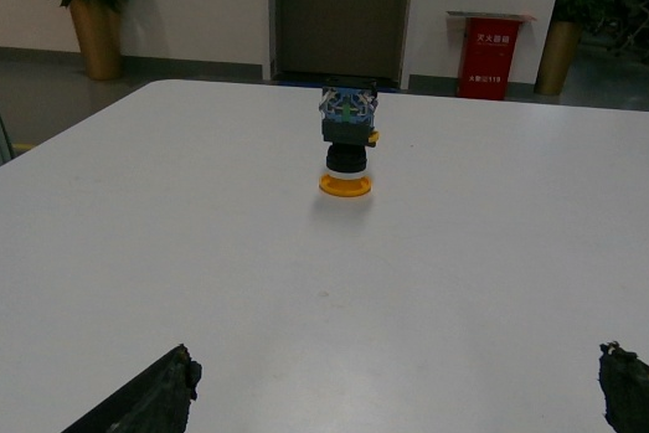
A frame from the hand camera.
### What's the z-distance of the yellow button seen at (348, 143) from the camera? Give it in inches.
~13.6 inches

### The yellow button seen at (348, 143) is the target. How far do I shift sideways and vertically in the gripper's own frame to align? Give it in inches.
0.3 inches to the left, then 1.2 inches down

